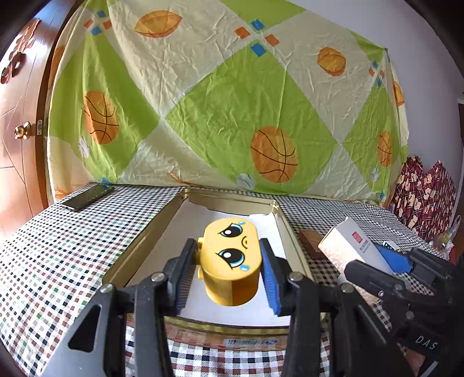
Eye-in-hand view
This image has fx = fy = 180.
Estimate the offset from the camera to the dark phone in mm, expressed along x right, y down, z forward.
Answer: (-351, 6, 322)
